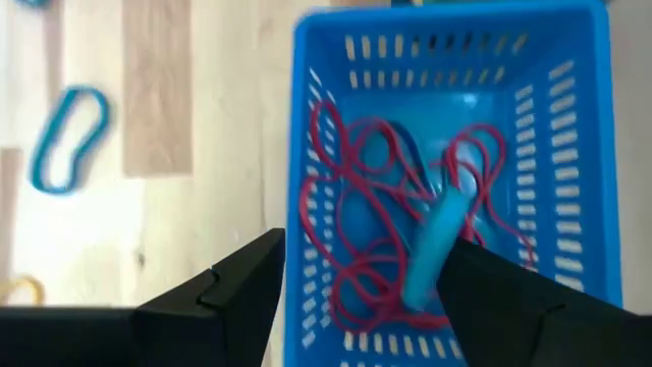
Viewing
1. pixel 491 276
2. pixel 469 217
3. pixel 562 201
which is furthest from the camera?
pixel 469 217

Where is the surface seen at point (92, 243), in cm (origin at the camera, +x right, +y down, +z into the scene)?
(-14.2, 3.5, 19.9)

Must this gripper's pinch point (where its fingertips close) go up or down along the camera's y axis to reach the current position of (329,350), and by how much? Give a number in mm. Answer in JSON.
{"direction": "down", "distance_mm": 53}

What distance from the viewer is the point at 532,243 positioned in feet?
0.497

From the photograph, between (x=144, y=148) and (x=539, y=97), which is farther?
(x=144, y=148)

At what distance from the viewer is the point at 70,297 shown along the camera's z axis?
0.198 meters

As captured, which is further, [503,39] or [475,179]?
[475,179]

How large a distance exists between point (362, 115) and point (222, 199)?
0.091m

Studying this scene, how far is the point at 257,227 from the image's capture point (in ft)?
0.607

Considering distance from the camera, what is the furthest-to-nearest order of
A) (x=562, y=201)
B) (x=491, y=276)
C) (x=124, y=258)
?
1. (x=124, y=258)
2. (x=562, y=201)
3. (x=491, y=276)

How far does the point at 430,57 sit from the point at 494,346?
119 millimetres

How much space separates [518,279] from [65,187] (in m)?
0.244

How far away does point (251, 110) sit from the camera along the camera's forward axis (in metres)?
0.191

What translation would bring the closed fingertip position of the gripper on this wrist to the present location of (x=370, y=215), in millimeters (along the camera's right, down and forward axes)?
(13, -2, 64)

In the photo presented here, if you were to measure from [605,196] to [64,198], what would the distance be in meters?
0.274

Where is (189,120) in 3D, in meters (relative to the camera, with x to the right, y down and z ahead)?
(-0.081, -0.038, 0.196)

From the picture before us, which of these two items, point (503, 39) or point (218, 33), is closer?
point (503, 39)

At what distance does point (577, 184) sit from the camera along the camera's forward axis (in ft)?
0.404

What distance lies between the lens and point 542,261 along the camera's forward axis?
0.474 ft

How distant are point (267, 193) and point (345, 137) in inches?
2.12

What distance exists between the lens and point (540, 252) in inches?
5.75

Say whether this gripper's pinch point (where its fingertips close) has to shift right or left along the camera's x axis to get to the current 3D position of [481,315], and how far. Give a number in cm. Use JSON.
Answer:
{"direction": "right", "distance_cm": 2.6}

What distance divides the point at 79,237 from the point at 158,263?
55 mm

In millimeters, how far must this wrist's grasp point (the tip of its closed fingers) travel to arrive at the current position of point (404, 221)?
68

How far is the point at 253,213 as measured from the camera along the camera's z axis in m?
0.186

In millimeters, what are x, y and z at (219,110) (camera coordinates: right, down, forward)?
(-63, -44, 194)

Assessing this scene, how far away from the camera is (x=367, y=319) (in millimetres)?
165
